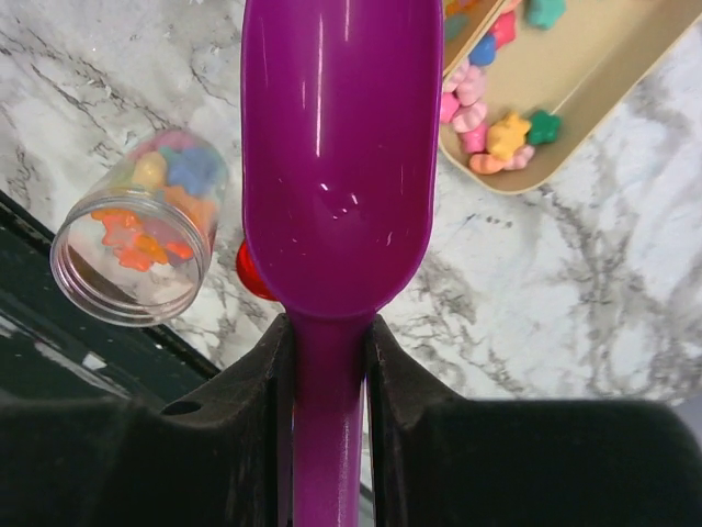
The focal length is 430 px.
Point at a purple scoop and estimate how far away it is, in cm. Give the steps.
Location: (342, 76)
Edges: (256, 263), (418, 263)
Size in pixels = 418 - 256 = 162 px
Physical size ≈ 5.0 cm
Depth = focal length * physical size / size in pixels = 430 * 5.0 / 162 = 13.3 cm
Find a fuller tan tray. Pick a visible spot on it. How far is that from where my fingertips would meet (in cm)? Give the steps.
Where the fingertips would meet: pixel (337, 323), depth ≈ 14.9 cm
Fuller tan tray: pixel (572, 70), depth ≈ 28.3 cm
Forward = object depth - fingertip depth = 28.3 - 14.9 = 13.4 cm
Right of the fingertips ≈ 15.1 cm
Down from the fingertips ≈ -15.0 cm
Distance = sqrt(forward^2 + right^2 + down^2) = sqrt(13.4^2 + 15.1^2 + (-15.0)^2) = 25.2 cm
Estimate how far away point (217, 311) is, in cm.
34.6
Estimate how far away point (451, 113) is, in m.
0.274
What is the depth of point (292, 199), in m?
0.135
